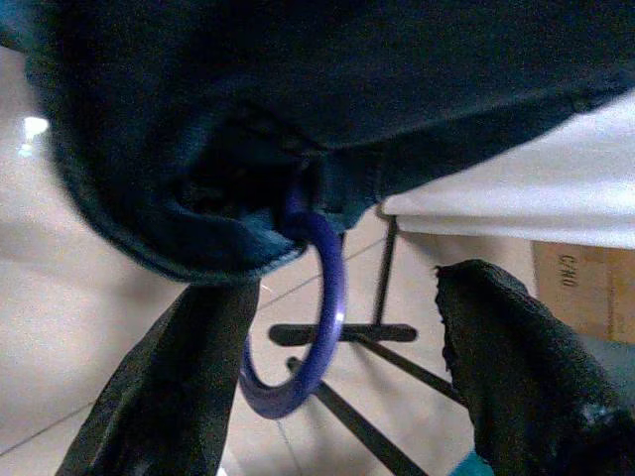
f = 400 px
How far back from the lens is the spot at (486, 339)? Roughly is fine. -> 0.08 m
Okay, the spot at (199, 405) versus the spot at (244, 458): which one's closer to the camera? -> The spot at (199, 405)
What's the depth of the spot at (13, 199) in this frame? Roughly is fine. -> 0.55 m
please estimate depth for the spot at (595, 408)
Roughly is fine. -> 0.06 m
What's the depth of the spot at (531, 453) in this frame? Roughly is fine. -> 0.06 m
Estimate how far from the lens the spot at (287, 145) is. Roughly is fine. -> 0.08 m
